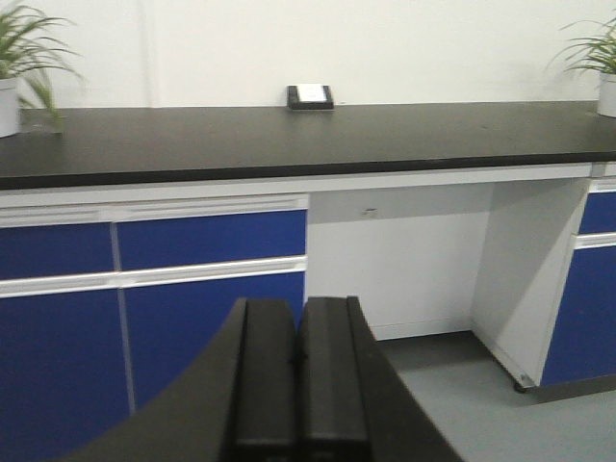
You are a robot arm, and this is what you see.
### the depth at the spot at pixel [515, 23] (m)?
1.660 m from the camera.

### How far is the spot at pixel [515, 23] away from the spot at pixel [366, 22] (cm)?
About 54.7 cm apart.

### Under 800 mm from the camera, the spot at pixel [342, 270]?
No.

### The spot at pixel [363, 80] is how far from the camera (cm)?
Approximately 161.1 cm.

